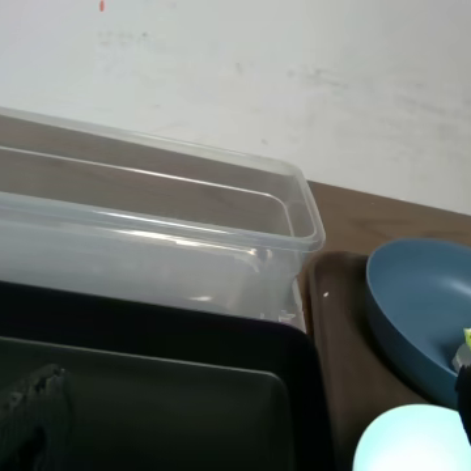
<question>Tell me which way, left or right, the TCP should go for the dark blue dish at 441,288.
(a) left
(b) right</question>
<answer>(b) right</answer>
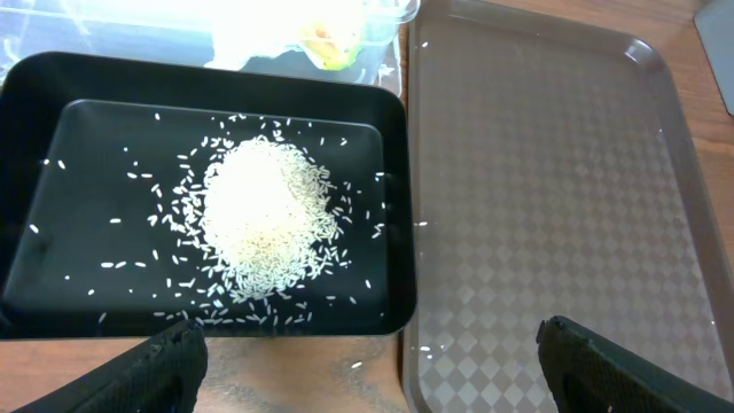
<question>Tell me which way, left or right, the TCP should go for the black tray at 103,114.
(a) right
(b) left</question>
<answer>(b) left</answer>
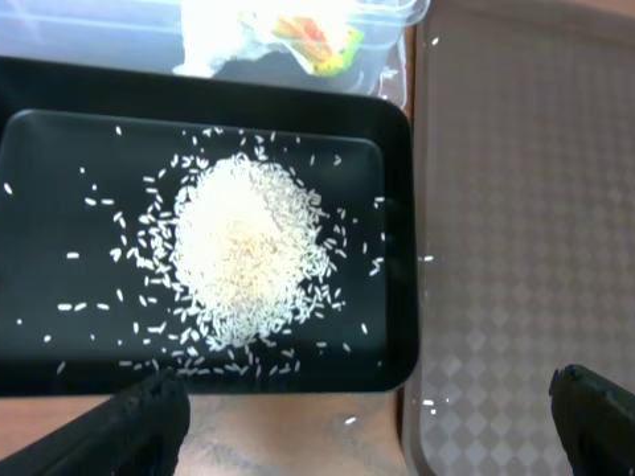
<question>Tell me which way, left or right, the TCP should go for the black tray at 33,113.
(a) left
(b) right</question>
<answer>(a) left</answer>
